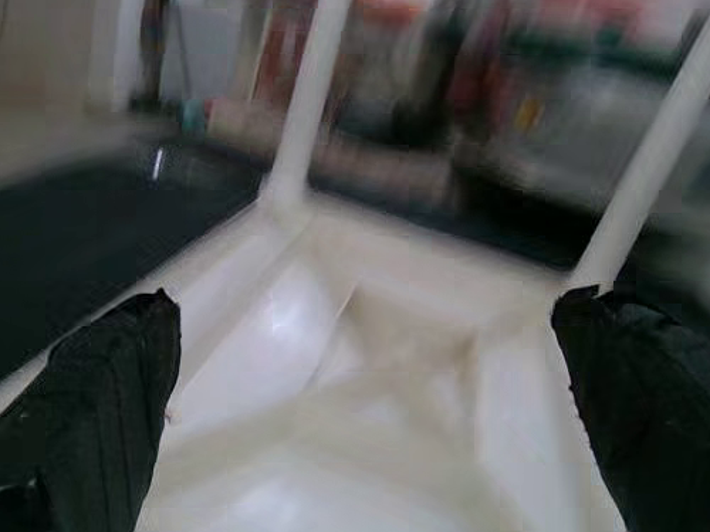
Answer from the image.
1. Along the viewing direction, how far away is the spot at (168, 390)? Use centimeters.
9.6
2. How far off is the spot at (34, 441) from whoever took this picture? Use centimeters.
6.2
3. In terms of depth, which comes first from the camera: the spot at (457, 23) or the spot at (601, 358)?
spot at (601, 358)
4. depth from camera for the spot at (693, 497)
Use centimeters.
7.0
5. closer to camera: the spot at (470, 158) or the spot at (662, 517)?
spot at (662, 517)
6. How far is it from the spot at (601, 358) over to the spot at (457, 23)? Use centimeters.
105.1
